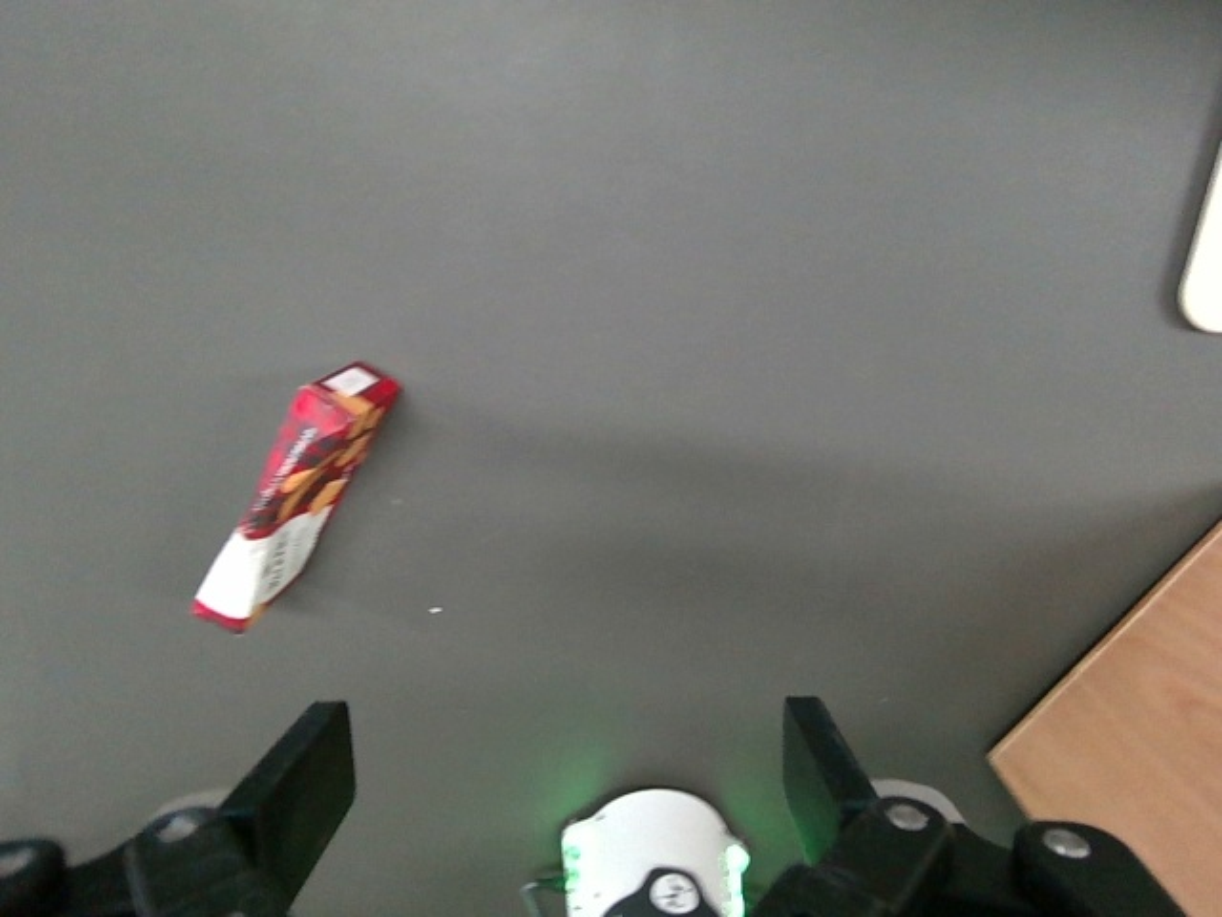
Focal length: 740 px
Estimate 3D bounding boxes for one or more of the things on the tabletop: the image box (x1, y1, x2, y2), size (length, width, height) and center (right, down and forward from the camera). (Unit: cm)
1. red snack box: [193, 363, 401, 632], [21.3, 5.2, 11.0], [-24.0, 2.6, 57.9] cm

